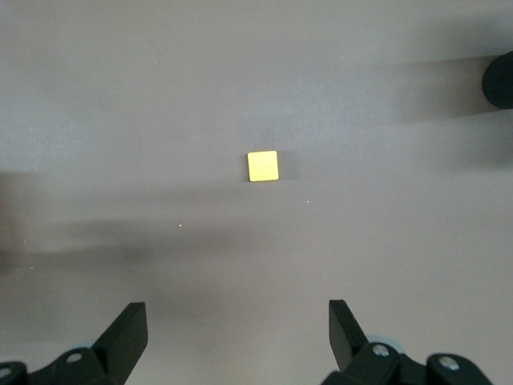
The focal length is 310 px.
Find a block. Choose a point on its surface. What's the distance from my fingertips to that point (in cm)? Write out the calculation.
Where the fingertips would meet: pixel (238, 306), depth ~ 16.4 cm
Block: pixel (262, 162), depth ~ 53.1 cm
Forward = object depth - fingertip depth = 53.1 - 16.4 = 36.7 cm
Right of the fingertips ~ 1.8 cm
Down from the fingertips ~ -11.3 cm
Distance = sqrt(forward**2 + right**2 + down**2) = sqrt(36.7**2 + 1.8**2 + (-11.3)**2) = 38.4 cm
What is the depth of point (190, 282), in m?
0.60
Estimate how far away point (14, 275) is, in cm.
61.4
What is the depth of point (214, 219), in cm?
58.8
